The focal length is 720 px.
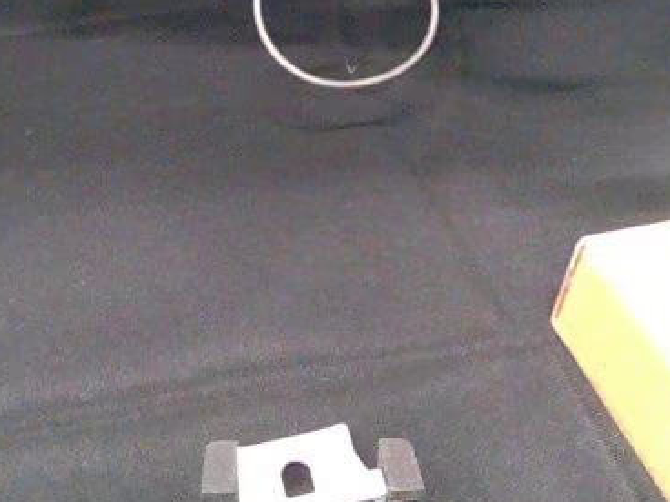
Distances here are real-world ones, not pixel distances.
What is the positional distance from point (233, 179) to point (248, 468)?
0.572 ft

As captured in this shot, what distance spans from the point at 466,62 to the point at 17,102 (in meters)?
0.232

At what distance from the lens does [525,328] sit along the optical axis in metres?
0.260

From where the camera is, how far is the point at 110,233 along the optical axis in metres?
0.279

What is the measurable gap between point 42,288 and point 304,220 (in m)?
0.105

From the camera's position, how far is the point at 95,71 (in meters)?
0.361

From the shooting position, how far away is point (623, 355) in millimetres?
225

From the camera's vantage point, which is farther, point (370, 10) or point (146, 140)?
point (370, 10)

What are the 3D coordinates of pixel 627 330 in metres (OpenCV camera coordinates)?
(0.085, 0.023, 0.221)

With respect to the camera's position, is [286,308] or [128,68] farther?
[128,68]

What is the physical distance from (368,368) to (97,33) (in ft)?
0.855

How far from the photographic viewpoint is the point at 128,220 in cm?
28.5

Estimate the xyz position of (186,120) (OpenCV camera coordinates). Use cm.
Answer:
(-7.1, -6.2, 33.4)

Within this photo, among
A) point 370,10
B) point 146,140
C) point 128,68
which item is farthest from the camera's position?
point 370,10

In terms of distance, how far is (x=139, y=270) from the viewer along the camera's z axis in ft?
0.875

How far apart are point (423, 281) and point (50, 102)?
204mm

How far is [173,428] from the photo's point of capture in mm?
222

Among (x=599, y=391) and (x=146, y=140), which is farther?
(x=146, y=140)

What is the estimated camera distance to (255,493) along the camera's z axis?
14.9 centimetres

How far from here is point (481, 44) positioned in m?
0.398

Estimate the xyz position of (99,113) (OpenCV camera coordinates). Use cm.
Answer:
(-11.4, -6.7, 33.5)

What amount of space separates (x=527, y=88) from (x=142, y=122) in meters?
0.192

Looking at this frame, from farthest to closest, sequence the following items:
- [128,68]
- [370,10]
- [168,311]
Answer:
[370,10], [128,68], [168,311]
